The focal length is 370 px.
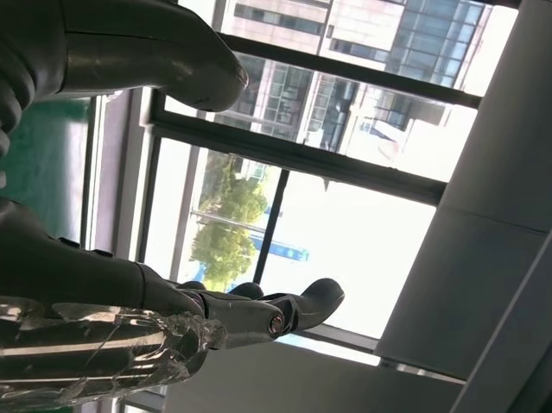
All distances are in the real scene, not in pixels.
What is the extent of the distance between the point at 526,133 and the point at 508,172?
280 mm

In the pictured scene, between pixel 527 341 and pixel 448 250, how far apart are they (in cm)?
98.3

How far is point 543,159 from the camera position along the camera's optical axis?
8.721ft

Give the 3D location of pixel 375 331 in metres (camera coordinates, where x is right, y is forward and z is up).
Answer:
(0.858, 3.300, -1.093)

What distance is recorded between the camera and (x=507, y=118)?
8.524 feet

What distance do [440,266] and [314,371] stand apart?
1.341 meters

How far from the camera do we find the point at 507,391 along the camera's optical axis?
3.166 metres

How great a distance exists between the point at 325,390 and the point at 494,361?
54.34 inches

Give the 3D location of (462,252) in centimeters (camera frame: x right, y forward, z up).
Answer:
(140.2, 291.0, -34.7)

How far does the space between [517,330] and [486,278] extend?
1.644ft

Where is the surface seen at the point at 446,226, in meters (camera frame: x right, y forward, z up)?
(1.257, 2.860, -0.149)

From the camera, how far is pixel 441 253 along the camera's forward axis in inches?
115.16

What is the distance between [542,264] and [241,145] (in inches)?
93.49

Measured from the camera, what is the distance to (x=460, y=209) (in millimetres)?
2811

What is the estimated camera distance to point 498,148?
266.1cm

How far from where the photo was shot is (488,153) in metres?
2.676

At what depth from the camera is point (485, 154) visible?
267.9 cm

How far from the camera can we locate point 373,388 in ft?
10.619
